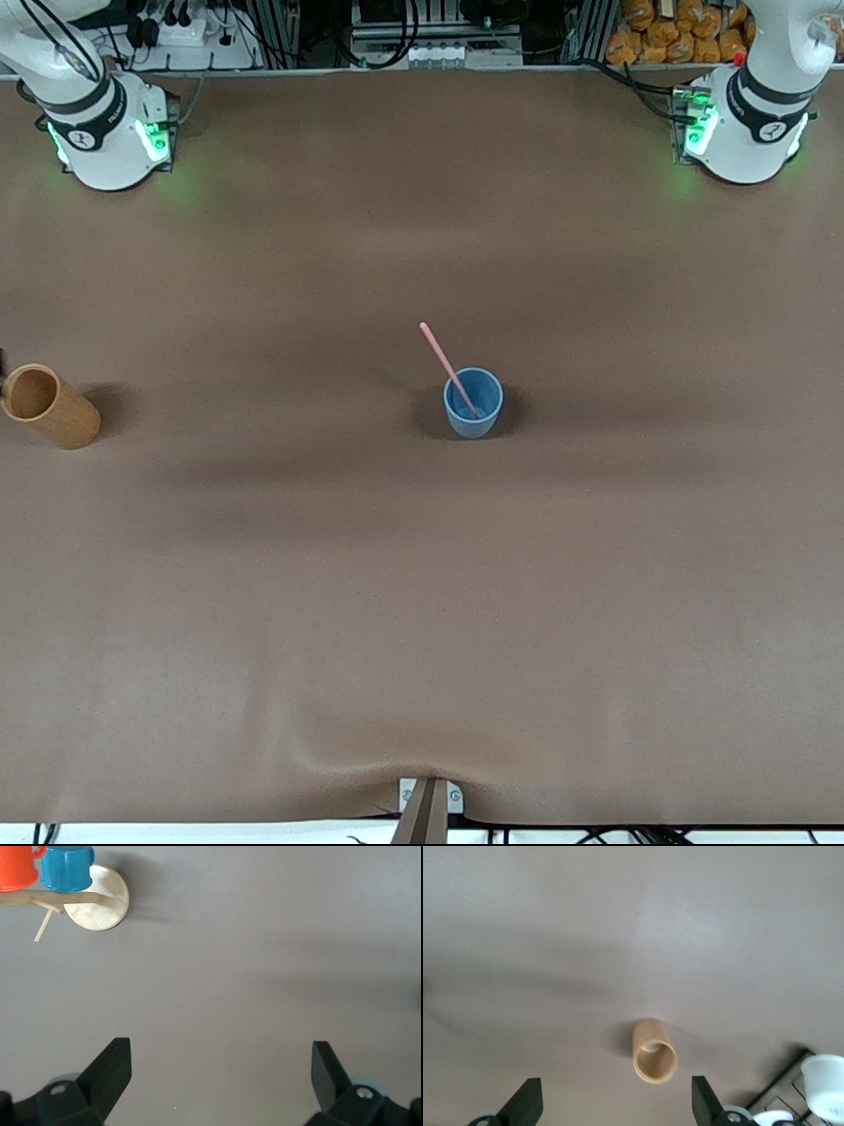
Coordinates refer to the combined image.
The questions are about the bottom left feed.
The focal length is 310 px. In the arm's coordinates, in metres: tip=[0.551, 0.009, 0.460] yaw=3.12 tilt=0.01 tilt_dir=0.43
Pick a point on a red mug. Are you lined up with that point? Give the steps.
Red mug: pixel (8, 846)
Spot straight below the gripper: (239, 951)
Offset right in the picture ≈ -0.237 m
Offset up in the picture ≈ 0.153 m
Picture right, in the arm's axes = (cos(yaw), sin(yaw)) = (cos(3.12), sin(3.12)) = (-1.000, 0.022)
Picture up, in the arm's axes = (-sin(yaw), cos(yaw)) = (-0.022, -1.000)
Move = offset right * picture right + offset up * picture up = -0.237 * (-1.000, 0.022) + 0.153 * (-0.022, -1.000) = (0.234, -0.158) m
Goal = tip + move = (0.551, 0.009) + (0.234, -0.158) = (0.785, -0.149) m
Length of the move = sqrt(0.234^2 + (-0.158)^2) = 0.282 m
Lined up (within 0.02 m)? 0.282 >= 0.02, so no
